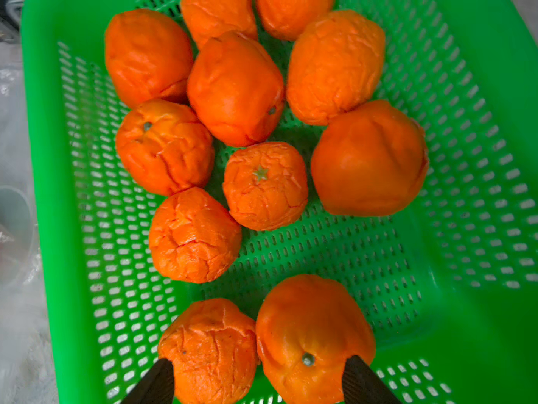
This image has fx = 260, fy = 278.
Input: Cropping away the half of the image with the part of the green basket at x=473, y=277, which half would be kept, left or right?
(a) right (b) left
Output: (b) left
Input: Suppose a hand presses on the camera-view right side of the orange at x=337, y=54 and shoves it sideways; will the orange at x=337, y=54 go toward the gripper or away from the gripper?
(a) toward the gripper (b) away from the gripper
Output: (a) toward the gripper
